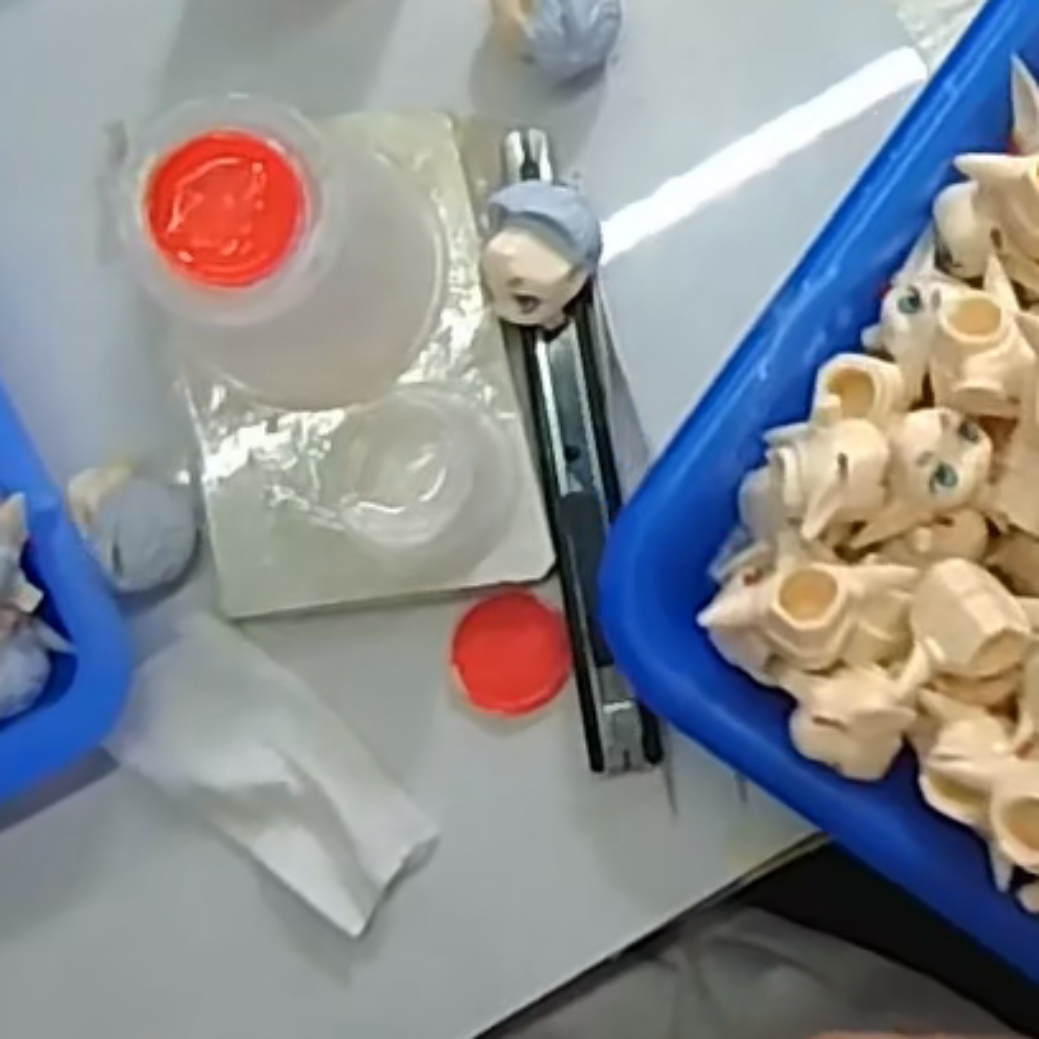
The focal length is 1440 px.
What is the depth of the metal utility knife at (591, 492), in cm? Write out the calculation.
Edge pixels: (530, 129), (620, 774)
Actual span across the line of sight ≈ 13.5 cm
Span in pixels = √((620 − 530)² + (774 − 129)²) = 651 px
Depth = focal length × actual span / span in pixels = 1440 × 13.5 / 651 = 29.9 cm
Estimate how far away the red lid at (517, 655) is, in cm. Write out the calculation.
Edge pixels: (510, 590), (509, 721)
Actual span across the line of sight ≈ 2.8 cm
Span in pixels = √((510 − 509)² + (721 − 590)²) = 131 px
Depth = focal length × actual span / span in pixels = 1440 × 2.8 / 131 = 30.8 cm
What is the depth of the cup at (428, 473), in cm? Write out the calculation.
Edge pixels: (324, 473), (508, 473)
Actual span across the line of sight ≈ 3.6 cm
Span in pixels = 508 − 324 = 184 px
Depth = focal length × actual span / span in pixels = 1440 × 3.6 / 184 = 28.2 cm
